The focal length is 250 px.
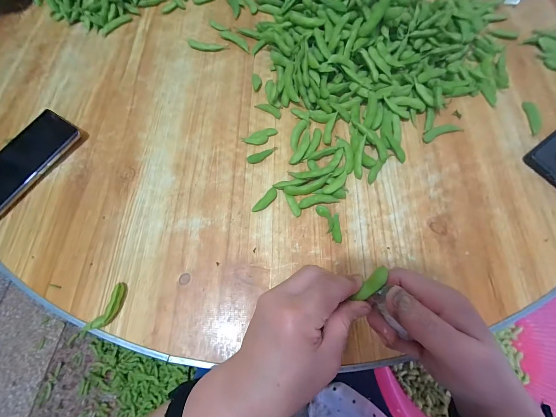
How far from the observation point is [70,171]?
331 mm

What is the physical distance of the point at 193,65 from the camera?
0.396 metres

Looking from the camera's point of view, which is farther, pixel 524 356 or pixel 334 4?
pixel 524 356

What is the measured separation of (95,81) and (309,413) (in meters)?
0.579

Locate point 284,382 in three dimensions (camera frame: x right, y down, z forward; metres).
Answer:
(0.004, 0.105, 0.149)

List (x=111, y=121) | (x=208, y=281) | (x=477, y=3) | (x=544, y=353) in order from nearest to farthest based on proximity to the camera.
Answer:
(x=208, y=281)
(x=111, y=121)
(x=477, y=3)
(x=544, y=353)

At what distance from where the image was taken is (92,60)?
404 mm

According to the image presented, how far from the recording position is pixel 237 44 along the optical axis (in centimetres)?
40.8

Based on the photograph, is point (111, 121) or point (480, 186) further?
point (111, 121)

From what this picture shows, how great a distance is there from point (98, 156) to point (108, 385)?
2.967ft

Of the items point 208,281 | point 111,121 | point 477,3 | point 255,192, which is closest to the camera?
point 208,281

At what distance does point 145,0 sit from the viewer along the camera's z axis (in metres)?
0.449

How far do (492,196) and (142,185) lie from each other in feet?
1.447

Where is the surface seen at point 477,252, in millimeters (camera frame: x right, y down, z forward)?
(223, 50, 277)

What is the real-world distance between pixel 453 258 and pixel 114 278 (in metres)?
0.382

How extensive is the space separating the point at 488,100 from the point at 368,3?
0.218 metres

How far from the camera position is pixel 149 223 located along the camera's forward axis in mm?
308

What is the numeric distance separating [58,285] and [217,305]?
18.7 cm

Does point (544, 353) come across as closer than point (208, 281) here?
No

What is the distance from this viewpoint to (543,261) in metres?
0.272

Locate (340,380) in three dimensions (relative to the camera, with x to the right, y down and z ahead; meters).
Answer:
(0.102, 0.281, 0.406)

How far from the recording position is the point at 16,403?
2.651ft

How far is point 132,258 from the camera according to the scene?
293mm
